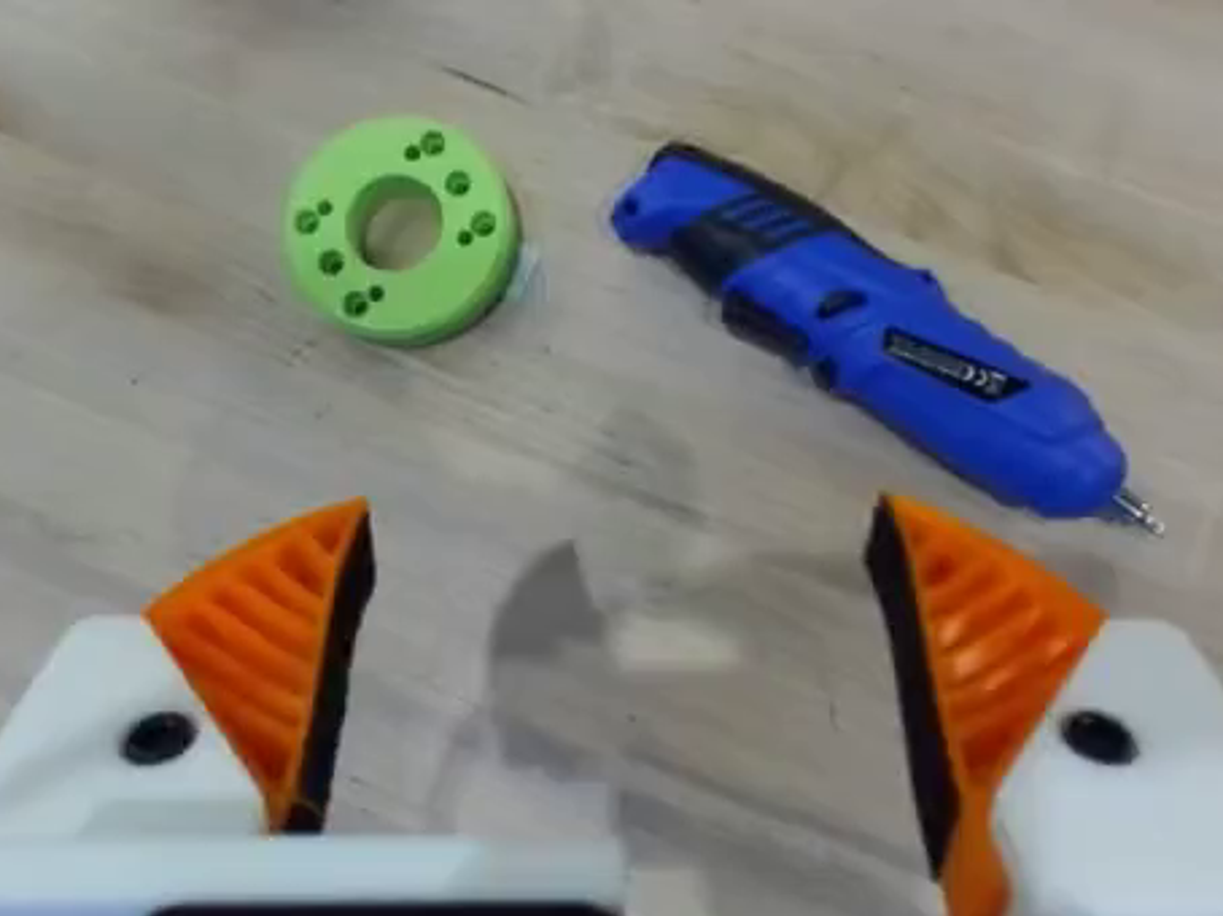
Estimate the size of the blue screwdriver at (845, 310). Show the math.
Real span ≈ 22.5 cm
Opposite edges: (638, 179), (1141, 499)
Span in the image = √((1141 - 638)² + (499 - 179)²) = 596 px
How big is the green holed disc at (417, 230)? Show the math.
Real span ≈ 9.0 cm
Opposite edges: (286, 230), (518, 230)
Span in the image = 518 - 286 = 232 px
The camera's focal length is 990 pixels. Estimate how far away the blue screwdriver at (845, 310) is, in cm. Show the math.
Depth = focal length × real span / span in the image = 990 × 22.5 / 596 = 37.4 cm
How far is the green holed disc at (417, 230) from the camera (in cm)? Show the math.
Depth = focal length × real span / span in the image = 990 × 9.0 / 232 = 38.4 cm
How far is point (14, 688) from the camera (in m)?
0.389
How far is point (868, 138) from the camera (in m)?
0.394
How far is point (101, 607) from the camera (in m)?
0.390
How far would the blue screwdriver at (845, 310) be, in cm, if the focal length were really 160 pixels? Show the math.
Depth = focal length × real span / span in the image = 160 × 22.5 / 596 = 6.0 cm
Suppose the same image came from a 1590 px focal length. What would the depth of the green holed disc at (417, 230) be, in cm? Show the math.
Depth = focal length × real span / span in the image = 1590 × 9.0 / 232 = 61.7 cm
